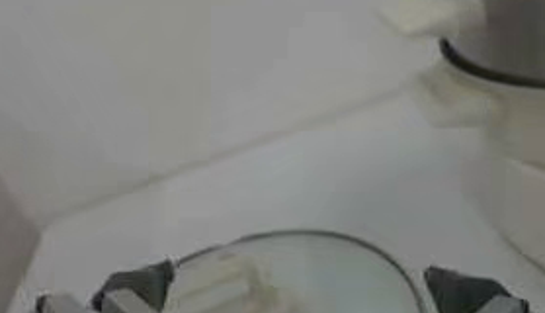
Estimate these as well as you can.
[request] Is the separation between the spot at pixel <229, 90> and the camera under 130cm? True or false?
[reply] True
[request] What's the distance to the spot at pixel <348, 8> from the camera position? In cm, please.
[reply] About 70.4cm
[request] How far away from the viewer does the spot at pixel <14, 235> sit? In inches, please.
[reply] About 30.4in
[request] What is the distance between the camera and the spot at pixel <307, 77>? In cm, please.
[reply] About 73.3cm
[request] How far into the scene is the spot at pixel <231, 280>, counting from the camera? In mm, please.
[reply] About 430mm
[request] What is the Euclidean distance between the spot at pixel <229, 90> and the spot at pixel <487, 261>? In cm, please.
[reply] About 37.2cm
